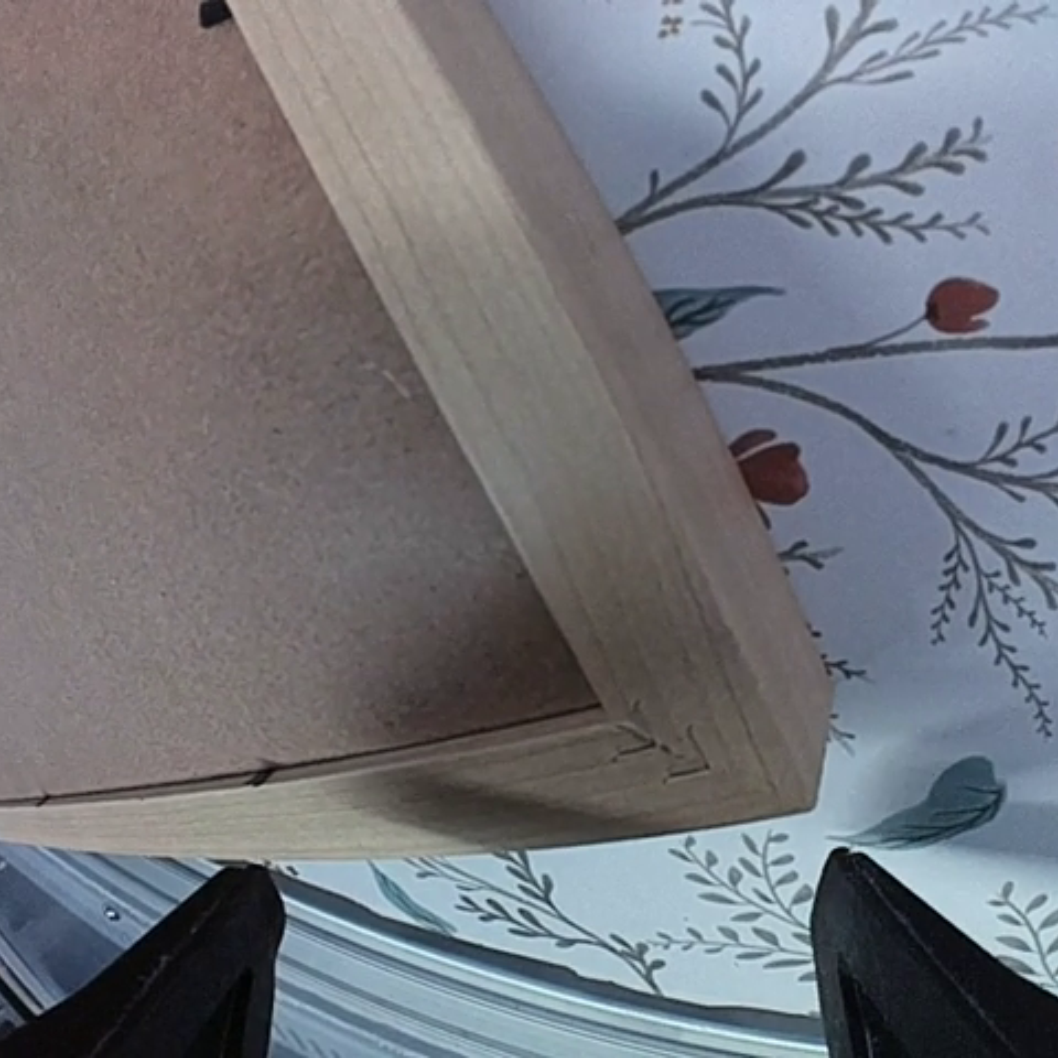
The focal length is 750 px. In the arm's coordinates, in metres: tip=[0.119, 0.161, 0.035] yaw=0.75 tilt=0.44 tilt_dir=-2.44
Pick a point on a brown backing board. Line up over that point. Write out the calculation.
Brown backing board: pixel (173, 530)
Going straight down, the gripper lands at: (616, 779)
Offset right in the image ≈ -0.069 m
Offset up in the image ≈ 0.041 m
Image right, in the arm's axes = (cos(yaw), sin(yaw)) = (cos(0.75), sin(0.75)) = (0.732, 0.682)
Image up, in the arm's axes = (-sin(yaw), cos(yaw)) = (-0.682, 0.732)
Move = offset right × image right + offset up × image up = -0.069 × (0.732, 0.682) + 0.041 × (-0.682, 0.732) = (-0.078, -0.017) m
Goal = tip + move = (0.119, 0.161) + (-0.078, -0.017) = (0.041, 0.144) m
Length of the move = √((-0.078)² + (-0.017)²) = 0.080 m
Lined up before the move (within 0.02 m)? 0.080 ≥ 0.02, so no
